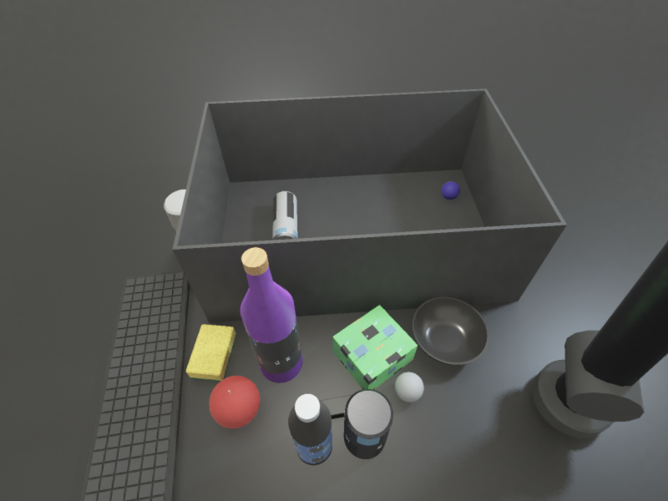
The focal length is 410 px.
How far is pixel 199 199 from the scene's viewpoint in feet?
2.428

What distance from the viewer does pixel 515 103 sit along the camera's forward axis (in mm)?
1243

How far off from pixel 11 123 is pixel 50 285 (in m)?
0.686

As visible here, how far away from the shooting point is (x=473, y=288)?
75.1 centimetres

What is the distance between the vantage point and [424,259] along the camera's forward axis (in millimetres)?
670

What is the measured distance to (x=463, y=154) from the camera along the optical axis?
100.6 cm

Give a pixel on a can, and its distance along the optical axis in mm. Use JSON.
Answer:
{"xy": [366, 422], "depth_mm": 541}

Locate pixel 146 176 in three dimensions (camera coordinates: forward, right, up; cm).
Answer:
(104.3, -47.9, 18.9)

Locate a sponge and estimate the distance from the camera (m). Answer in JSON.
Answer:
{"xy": [211, 353], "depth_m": 0.702}

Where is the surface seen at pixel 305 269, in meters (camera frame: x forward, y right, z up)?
(0.667, -0.047, -0.031)

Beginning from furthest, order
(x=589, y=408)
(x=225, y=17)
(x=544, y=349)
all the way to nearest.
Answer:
(x=225, y=17)
(x=544, y=349)
(x=589, y=408)

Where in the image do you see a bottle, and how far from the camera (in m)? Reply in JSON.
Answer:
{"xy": [270, 321], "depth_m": 0.549}

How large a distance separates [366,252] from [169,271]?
17.63 inches

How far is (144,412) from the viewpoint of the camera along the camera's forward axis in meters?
0.655

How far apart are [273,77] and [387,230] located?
76.0 cm

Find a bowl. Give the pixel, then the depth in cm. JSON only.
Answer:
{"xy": [450, 331], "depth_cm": 75.5}

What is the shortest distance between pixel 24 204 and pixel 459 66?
52.89 inches

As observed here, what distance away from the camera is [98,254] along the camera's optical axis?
2.896ft

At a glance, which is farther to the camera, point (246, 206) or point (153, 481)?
point (246, 206)

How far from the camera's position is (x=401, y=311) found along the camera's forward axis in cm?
78.8

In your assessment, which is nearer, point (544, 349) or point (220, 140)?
point (544, 349)
